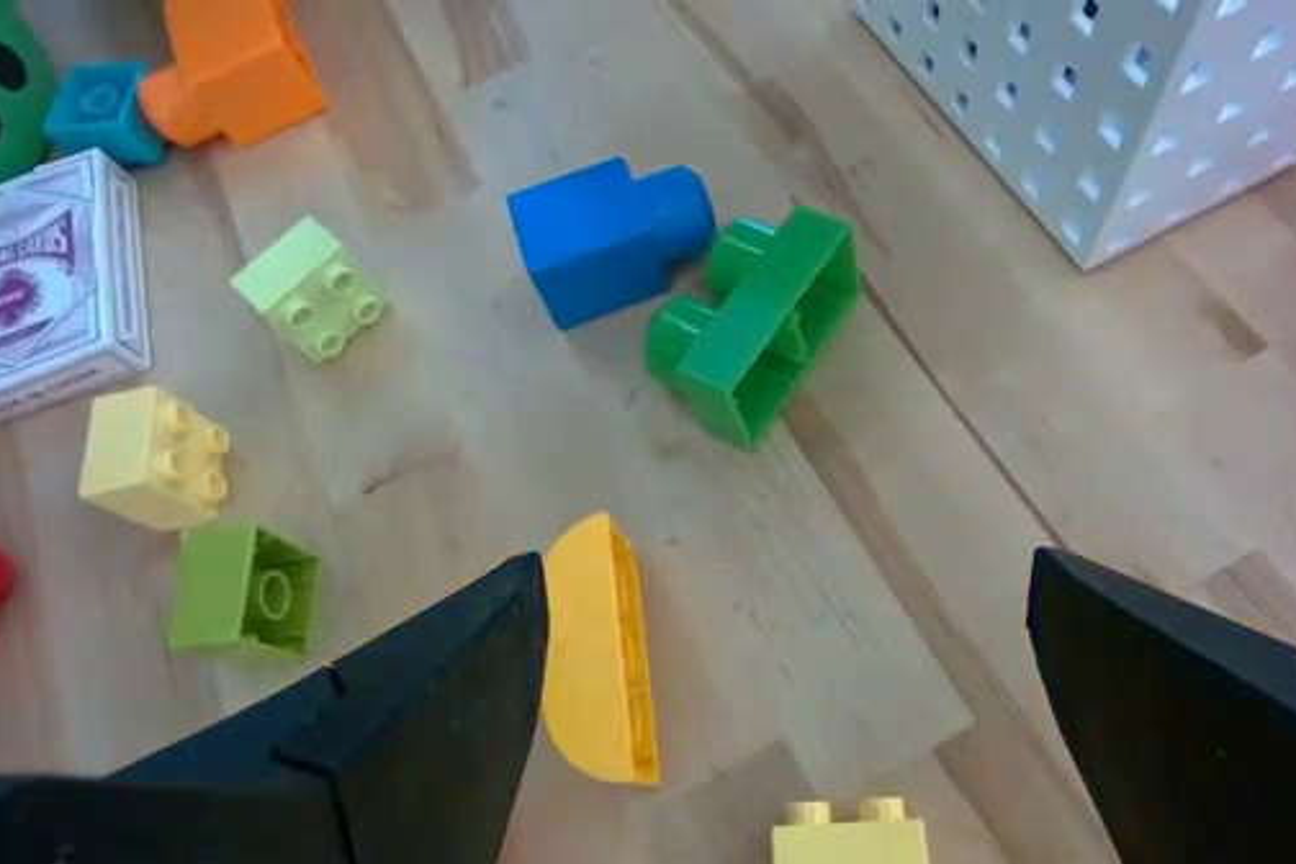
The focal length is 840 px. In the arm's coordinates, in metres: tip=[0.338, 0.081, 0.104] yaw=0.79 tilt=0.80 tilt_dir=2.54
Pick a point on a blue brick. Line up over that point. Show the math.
Blue brick: at (610, 227)
Going straight down, the gripper lands at: (857, 719)
Offset right in the picture ~ -0.062 m
Offset up in the picture ~ 0.136 m
Picture right, in the arm's axes = (cos(yaw), sin(yaw)) = (cos(0.79), sin(0.79)) = (0.704, 0.710)
Picture up, in the arm's axes = (-sin(yaw), cos(yaw)) = (-0.710, 0.704)
Move = offset right * picture right + offset up * picture up = -0.062 * (0.704, 0.710) + 0.136 * (-0.710, 0.704) = (-0.140, 0.052) m
Goal = tip + move = (0.338, 0.081) + (-0.140, 0.052) = (0.198, 0.133) m
Length of the move = sqrt((-0.140)**2 + 0.052**2) = 0.149 m
Lined up before the move (within 0.02 m)? 0.149 >= 0.02, so no
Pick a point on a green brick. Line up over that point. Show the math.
Green brick: at (736, 351)
Going straight down, the gripper lands at: (857, 719)
Offset right in the picture ~ -0.025 m
Offset up in the picture ~ 0.091 m
Picture right, in the arm's axes = (cos(yaw), sin(yaw)) = (cos(0.79), sin(0.79)) = (0.704, 0.710)
Picture up, in the arm's axes = (-sin(yaw), cos(yaw)) = (-0.710, 0.704)
Move = offset right * picture right + offset up * picture up = -0.025 * (0.704, 0.710) + 0.091 * (-0.710, 0.704) = (-0.082, 0.046) m
Goal = tip + move = (0.338, 0.081) + (-0.082, 0.046) = (0.256, 0.127) m
Length of the move = sqrt((-0.082)**2 + 0.046**2) = 0.094 m
Lined up before the move (within 0.02 m)? 0.094 >= 0.02, so no
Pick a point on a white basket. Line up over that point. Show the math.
White basket: at (1135, 104)
Going straight down, the gripper lands at: (857, 719)
Offset right in the picture ~ 0.077 m
Offset up in the picture ~ 0.133 m
Picture right, in the arm's axes = (cos(yaw), sin(yaw)) = (cos(0.79), sin(0.79)) = (0.704, 0.710)
Picture up, in the arm's axes = (-sin(yaw), cos(yaw)) = (-0.710, 0.704)
Move = offset right * picture right + offset up * picture up = 0.077 * (0.704, 0.710) + 0.133 * (-0.710, 0.704) = (-0.040, 0.148) m
Goal = tip + move = (0.338, 0.081) + (-0.040, 0.148) = (0.298, 0.229) m
Length of the move = sqrt((-0.040)**2 + 0.148**2) = 0.153 m
Lined up before the move (within 0.02 m)? 0.153 >= 0.02, so no
